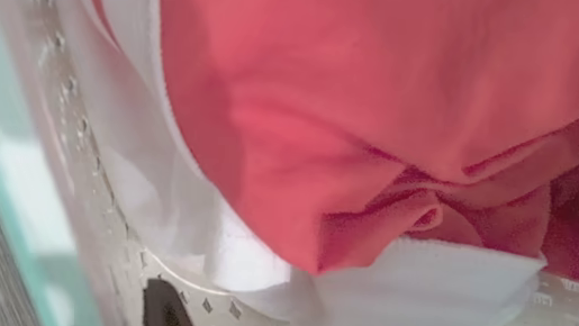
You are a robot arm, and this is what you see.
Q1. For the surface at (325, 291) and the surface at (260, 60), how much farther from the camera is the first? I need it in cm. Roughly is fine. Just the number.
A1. 4

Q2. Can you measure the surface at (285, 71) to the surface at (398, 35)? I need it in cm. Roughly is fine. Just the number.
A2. 2

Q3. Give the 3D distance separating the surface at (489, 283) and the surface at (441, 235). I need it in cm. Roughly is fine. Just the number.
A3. 2

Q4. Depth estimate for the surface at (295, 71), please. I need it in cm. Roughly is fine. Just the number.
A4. 11

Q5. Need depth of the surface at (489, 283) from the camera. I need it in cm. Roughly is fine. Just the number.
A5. 16

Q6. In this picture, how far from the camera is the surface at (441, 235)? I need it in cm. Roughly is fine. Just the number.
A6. 15

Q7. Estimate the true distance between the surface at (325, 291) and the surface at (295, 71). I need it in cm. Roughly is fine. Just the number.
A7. 6

